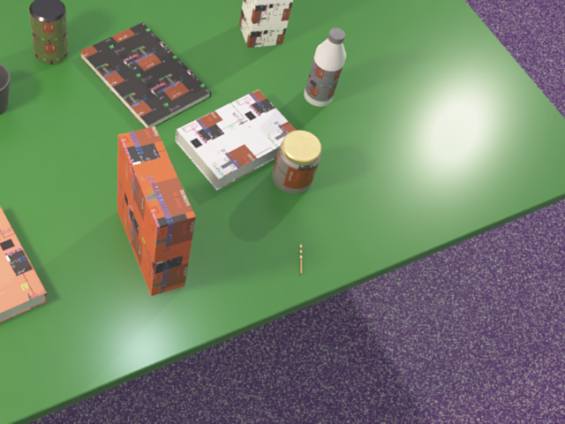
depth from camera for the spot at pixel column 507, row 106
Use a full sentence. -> From where the picture was taken, the spot at pixel column 507, row 106 is about 1.78 m away.
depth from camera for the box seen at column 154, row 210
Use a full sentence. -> From where the picture was taken, the box seen at column 154, row 210 is about 1.23 m away.
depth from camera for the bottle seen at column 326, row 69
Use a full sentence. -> From where the picture was taken, the bottle seen at column 326, row 69 is about 1.60 m away.
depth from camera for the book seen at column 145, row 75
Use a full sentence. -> From where the picture was taken, the book seen at column 145, row 75 is about 1.63 m away.
